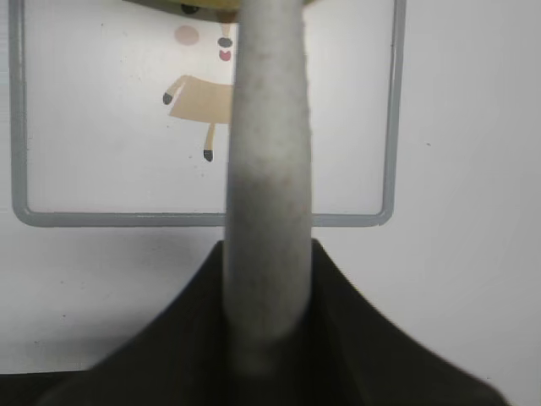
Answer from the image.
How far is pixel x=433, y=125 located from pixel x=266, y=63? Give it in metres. Approximately 0.212 m.
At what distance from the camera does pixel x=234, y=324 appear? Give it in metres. It's 0.090 m away.
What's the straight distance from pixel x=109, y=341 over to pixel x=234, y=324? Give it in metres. Close to 0.199 m.
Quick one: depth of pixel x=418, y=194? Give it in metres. Estimated at 0.273 m.
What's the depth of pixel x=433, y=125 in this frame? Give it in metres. Estimated at 0.269 m.
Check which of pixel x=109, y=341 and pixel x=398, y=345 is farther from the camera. Pixel x=109, y=341 is further away.
